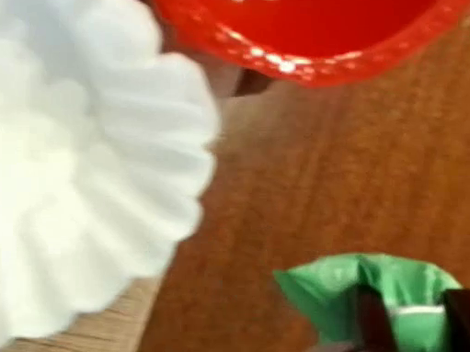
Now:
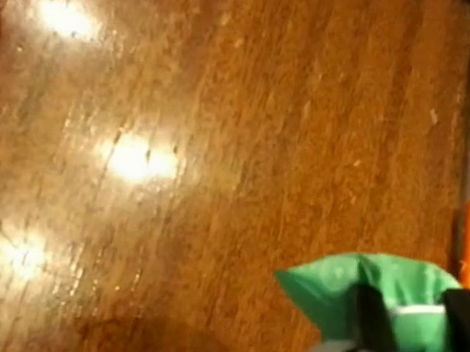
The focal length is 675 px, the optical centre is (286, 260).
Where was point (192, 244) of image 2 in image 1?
[427, 195]
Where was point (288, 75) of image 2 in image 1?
out of view
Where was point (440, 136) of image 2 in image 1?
out of view
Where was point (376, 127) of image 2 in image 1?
out of view
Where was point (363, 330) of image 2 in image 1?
on the gripper
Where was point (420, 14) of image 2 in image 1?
out of view
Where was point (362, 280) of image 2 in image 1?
on the gripper
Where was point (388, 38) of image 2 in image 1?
out of view
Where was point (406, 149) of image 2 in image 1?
out of view
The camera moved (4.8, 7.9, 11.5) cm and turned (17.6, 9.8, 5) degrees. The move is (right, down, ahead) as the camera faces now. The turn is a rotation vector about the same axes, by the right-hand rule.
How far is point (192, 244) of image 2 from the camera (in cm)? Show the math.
Match in image 1: (427, 195)
Lens distortion: small
Corrected for the turn = (427, 195) rotated by (-17.6, -9.8, -5) degrees = (313, 397)
Disparity in y = 397 - 244 = 153 px
Pixels from centre = 397 - 260 = 137 px
Depth = (focal length · move down - pixels from centre · move ahead) / disparity = (675 · 7.9 - 137 · 11.5) / 153 = (5332.5 - 1575.5) / 153 = 3757 / 153 = 24.6 cm
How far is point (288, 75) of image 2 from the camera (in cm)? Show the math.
Match in image 1: out of view, so can't triangulate
Estimated depth ≈ 28.3 cm
